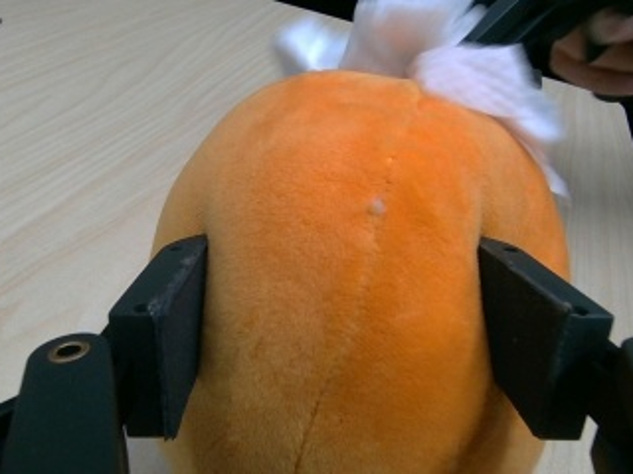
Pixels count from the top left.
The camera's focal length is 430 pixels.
For this image, determine the depth of pixel 376,293. Give it in cm. Tell me briefly. Somewhere near 7.6 cm.
depth check: pixel 398,395 beyond pixel 598,297? Reply YES or NO. NO
How far would I have to move to get from pixel 578,50 to pixel 376,293 in a straight line (cm)? Tell me briefly. approx 17.8 cm
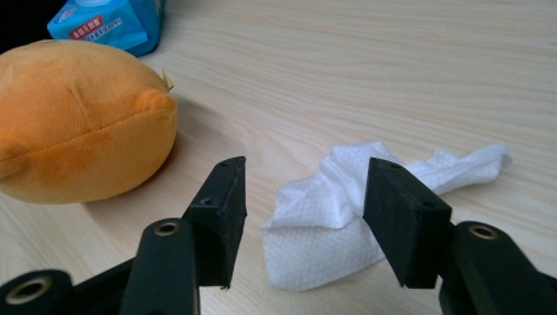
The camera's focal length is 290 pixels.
For this image, determine the depth of pixel 167,184. Give it in cm. Tell me briefly. Somewhere near 22.7 cm.
depth check: pixel 58,162 beyond pixel 389,100? Reply YES or NO. NO
How far would I have to move to get from pixel 49,198 to pixel 516,50 in a straight line (cm)? Tell me briefly. approx 35.0 cm
